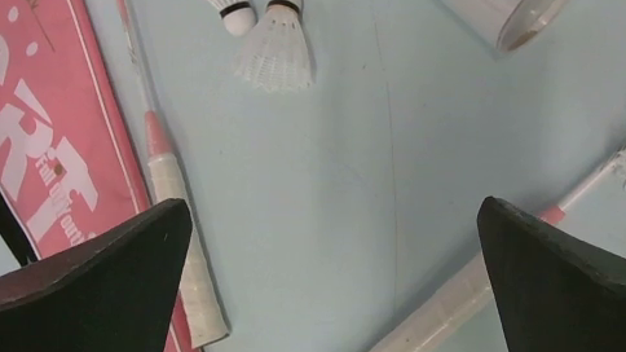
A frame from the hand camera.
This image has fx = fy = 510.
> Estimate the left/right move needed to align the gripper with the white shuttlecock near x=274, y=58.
left: 2.0in
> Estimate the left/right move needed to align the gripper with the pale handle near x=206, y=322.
left: 4.0in
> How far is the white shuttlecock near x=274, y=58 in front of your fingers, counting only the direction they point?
9.4in
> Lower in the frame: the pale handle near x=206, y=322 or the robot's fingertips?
the pale handle near x=206, y=322
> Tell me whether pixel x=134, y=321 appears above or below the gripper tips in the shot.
below
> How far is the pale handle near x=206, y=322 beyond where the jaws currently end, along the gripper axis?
2.6in
